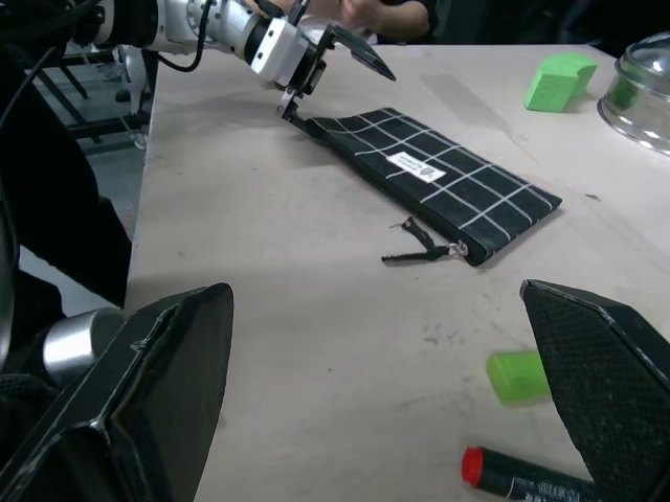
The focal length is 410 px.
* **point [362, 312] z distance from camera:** 26.1 centimetres
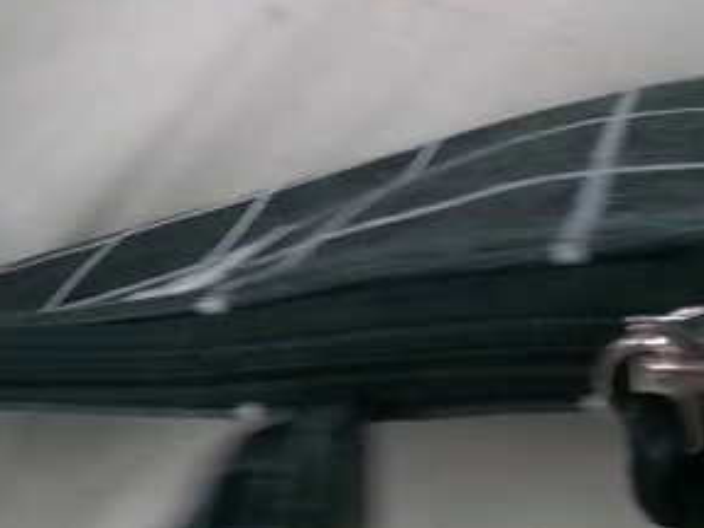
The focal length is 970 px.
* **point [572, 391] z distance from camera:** 8.9 centimetres
